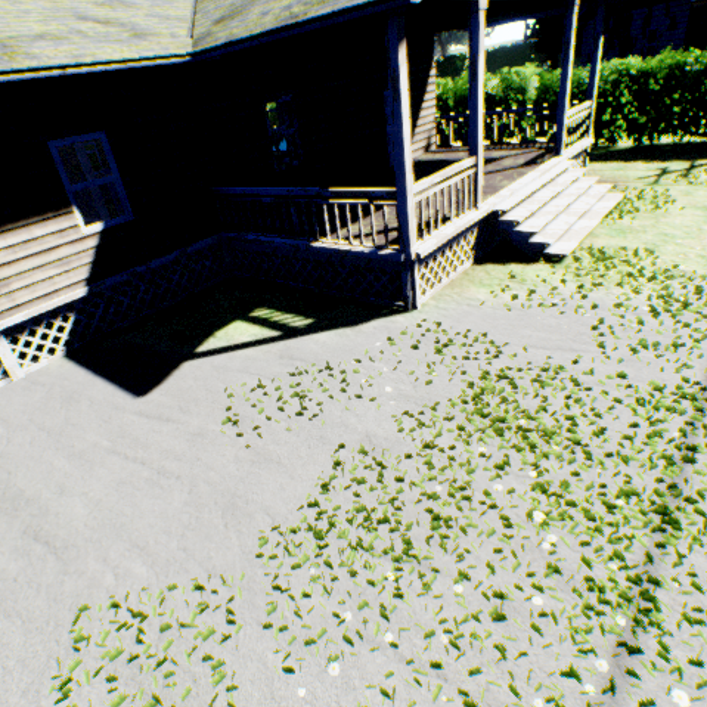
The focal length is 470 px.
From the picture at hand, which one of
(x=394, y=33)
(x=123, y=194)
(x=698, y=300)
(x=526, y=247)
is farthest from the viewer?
(x=526, y=247)

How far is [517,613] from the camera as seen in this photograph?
3.74m

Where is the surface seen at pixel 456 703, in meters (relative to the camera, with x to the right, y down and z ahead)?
(0.67, 2.33, 3.26)

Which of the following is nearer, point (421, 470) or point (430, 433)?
point (421, 470)

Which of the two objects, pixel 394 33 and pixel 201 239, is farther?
pixel 201 239

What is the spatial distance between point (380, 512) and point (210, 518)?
1.74 metres

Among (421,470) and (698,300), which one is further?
(698,300)

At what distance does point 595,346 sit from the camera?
267 inches

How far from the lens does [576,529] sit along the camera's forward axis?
433 cm

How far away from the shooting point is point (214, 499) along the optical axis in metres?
5.02

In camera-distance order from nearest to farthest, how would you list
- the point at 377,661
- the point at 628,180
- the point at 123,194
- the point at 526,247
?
1. the point at 377,661
2. the point at 123,194
3. the point at 526,247
4. the point at 628,180

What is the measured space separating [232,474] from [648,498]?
4122mm

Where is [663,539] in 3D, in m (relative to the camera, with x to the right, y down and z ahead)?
(2.55, 1.54, 4.18)

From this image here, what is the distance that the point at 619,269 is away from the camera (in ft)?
29.0

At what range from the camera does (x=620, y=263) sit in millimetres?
8920

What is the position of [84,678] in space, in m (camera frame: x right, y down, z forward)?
(-2.05, 2.47, 3.49)

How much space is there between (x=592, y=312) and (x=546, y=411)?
2.75 metres

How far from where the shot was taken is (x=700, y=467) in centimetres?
480

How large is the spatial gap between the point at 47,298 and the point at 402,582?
7573 millimetres

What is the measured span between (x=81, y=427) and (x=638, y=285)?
29.2 ft

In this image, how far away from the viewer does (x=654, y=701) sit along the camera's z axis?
3205 millimetres

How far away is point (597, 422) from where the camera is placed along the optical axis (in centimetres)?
547

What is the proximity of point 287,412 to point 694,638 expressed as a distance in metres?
4.39
